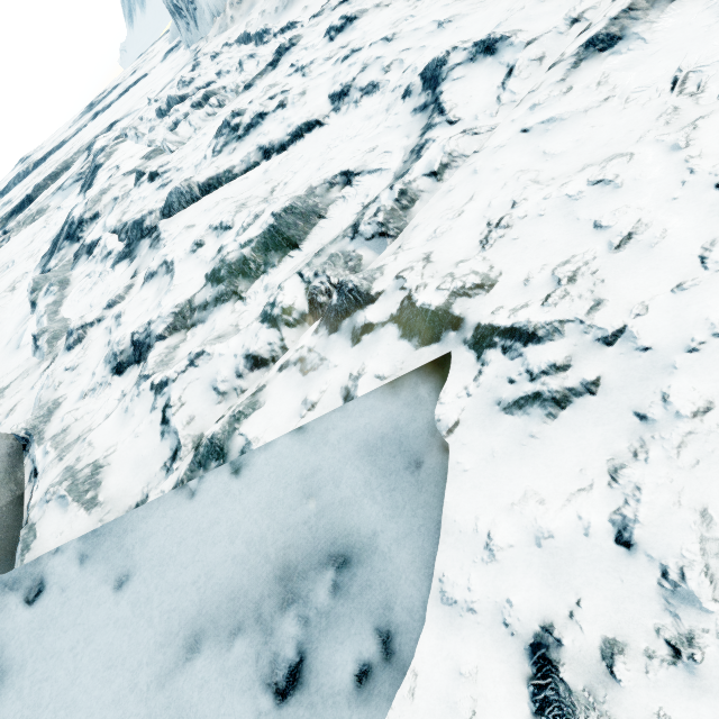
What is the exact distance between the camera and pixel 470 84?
2994mm

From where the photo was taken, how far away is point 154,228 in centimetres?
494

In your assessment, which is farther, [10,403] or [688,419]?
[10,403]

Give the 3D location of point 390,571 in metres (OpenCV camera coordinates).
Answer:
(0.12, 0.79, 1.35)

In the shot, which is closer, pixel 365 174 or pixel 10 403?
pixel 365 174

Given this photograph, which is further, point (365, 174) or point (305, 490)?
point (365, 174)

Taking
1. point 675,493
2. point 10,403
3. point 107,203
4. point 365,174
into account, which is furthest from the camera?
point 107,203

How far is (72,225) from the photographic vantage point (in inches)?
272

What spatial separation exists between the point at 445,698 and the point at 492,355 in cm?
124

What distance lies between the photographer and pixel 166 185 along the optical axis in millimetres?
5719

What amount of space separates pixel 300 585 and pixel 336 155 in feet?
12.1

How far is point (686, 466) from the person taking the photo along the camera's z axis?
115 centimetres

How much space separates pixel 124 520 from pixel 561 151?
3.03 metres

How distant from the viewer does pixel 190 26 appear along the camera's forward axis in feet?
49.2

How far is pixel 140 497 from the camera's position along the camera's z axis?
2.41 metres

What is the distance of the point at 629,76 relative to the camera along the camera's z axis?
236cm

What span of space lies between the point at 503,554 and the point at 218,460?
164cm

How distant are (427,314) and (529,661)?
1.37 meters

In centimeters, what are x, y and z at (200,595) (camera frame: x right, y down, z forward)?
(-60, 89, 136)

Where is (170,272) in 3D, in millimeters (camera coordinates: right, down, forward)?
(-2006, -923, 3811)

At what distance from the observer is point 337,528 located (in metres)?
1.43

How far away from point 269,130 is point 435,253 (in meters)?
3.87

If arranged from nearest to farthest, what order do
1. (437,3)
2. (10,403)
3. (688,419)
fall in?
(688,419), (10,403), (437,3)
